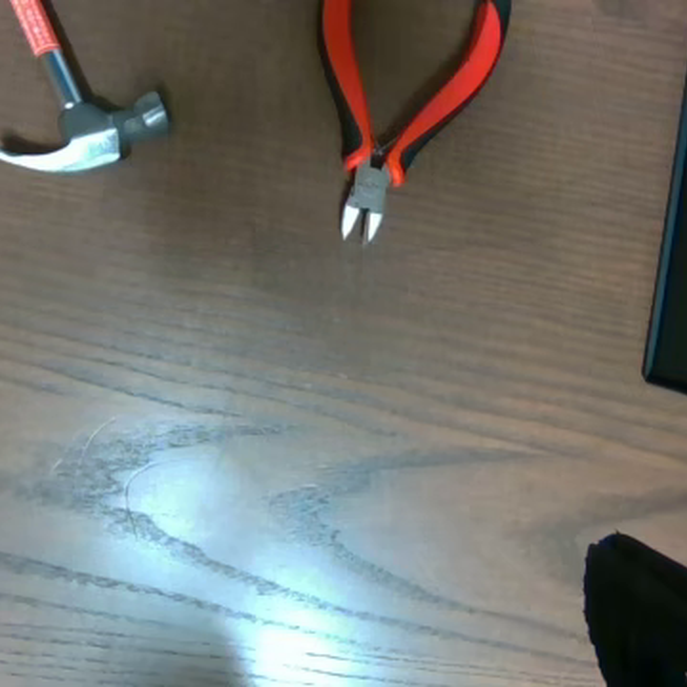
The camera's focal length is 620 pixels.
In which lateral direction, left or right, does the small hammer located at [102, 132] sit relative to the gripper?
left

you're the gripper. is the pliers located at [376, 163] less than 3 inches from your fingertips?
No.

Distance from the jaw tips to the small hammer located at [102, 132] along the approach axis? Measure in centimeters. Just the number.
16.5

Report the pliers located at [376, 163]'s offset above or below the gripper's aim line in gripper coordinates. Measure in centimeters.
up 3.0

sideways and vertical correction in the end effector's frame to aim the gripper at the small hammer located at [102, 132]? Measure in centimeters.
left 6.8, then up 4.3

